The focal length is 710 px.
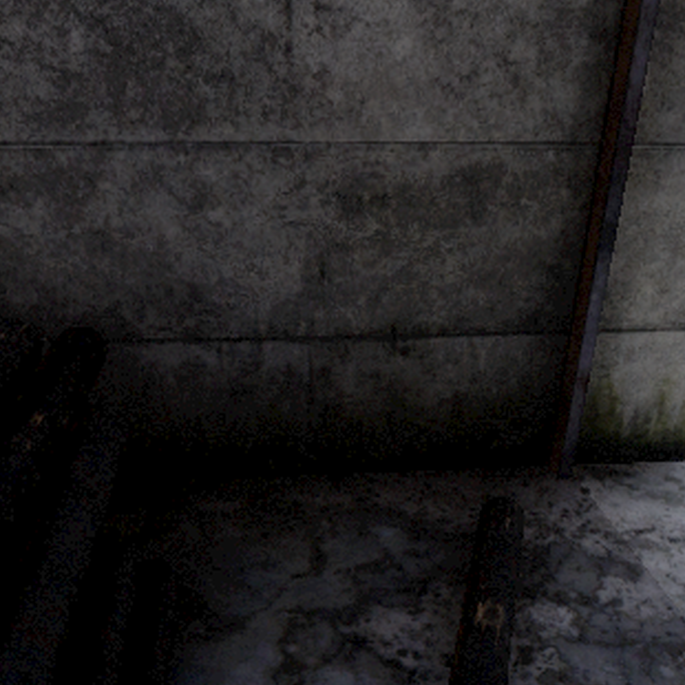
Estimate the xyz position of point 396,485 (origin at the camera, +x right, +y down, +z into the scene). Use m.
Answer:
(0.44, 1.18, 5.64)

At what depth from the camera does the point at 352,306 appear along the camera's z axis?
5.36 m

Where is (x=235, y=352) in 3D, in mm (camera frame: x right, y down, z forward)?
(-803, 115, 5388)

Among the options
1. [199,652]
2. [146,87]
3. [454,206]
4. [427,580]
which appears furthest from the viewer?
[454,206]

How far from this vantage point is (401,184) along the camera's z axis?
16.8 feet

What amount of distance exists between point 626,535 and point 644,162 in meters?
2.64

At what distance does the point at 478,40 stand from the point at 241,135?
1.62 meters

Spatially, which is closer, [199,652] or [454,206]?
[199,652]

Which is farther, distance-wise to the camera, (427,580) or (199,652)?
(427,580)

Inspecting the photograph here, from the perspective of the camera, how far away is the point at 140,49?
4.74 m

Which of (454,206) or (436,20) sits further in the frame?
(454,206)

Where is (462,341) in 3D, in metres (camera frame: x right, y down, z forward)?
(0.93, 0.03, 5.53)

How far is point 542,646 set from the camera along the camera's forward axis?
385 cm

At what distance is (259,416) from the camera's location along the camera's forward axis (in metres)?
5.57

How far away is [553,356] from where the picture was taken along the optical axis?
18.5 feet

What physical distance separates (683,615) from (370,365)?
2.79 meters

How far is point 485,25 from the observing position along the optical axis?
16.0 feet

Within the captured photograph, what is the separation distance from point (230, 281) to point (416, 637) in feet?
9.15

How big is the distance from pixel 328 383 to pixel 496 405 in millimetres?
1385

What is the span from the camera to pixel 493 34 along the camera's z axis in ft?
16.1

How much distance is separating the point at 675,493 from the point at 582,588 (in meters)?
1.65

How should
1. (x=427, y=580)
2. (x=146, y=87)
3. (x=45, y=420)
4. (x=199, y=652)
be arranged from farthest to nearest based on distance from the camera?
(x=146, y=87) > (x=427, y=580) > (x=199, y=652) > (x=45, y=420)

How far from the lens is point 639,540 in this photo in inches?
193
